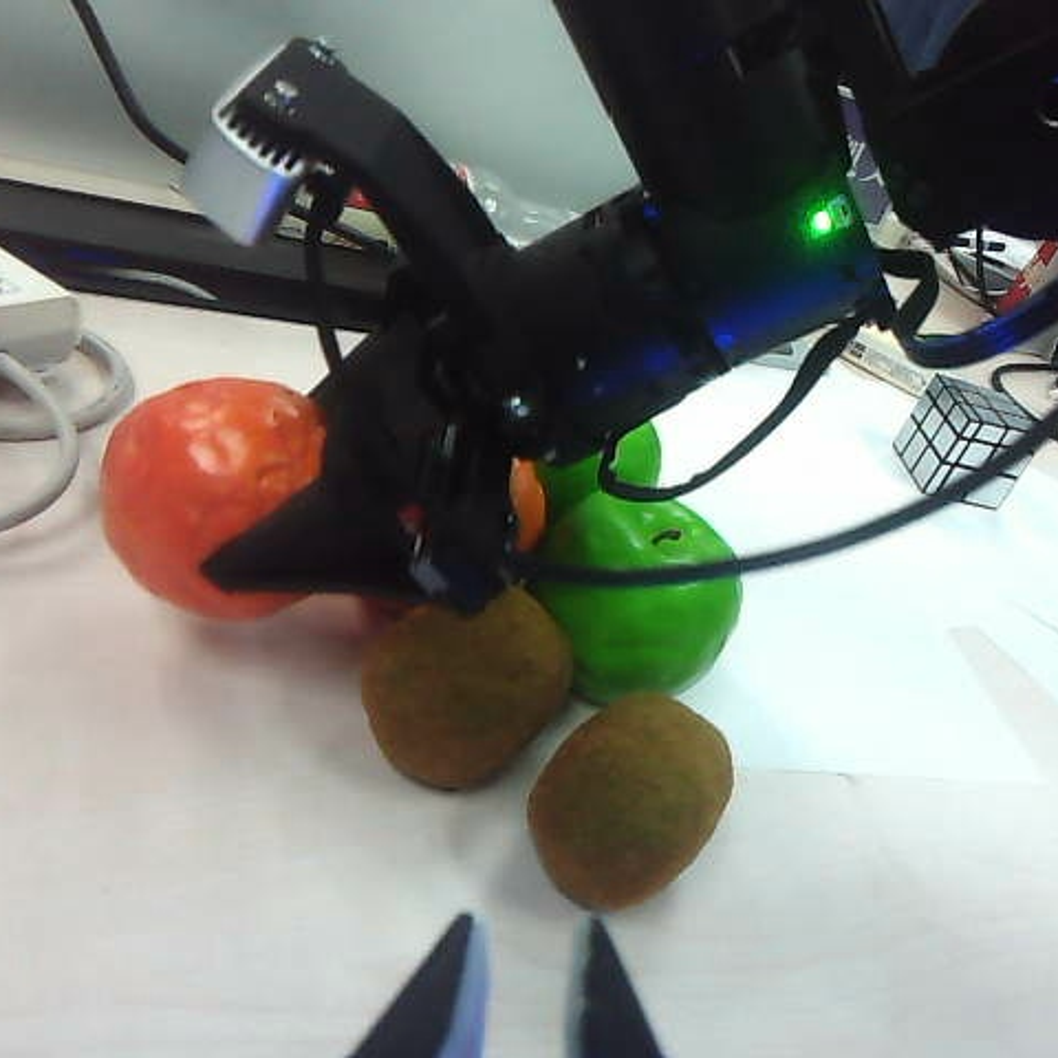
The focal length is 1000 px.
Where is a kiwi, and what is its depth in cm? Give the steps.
Position in the image: (631, 799)
Edges: (551, 879), (706, 723)
Span in pixels = √((706 − 551)² + (879 − 723)²) = 220 px
Real span ≈ 6.6 cm
Distance = focal length × real span ÷ span in pixels = 1000 × 6.6 ÷ 220 = 30.0 cm
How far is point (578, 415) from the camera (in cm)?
27.0
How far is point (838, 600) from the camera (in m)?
0.500
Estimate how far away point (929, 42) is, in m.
0.231
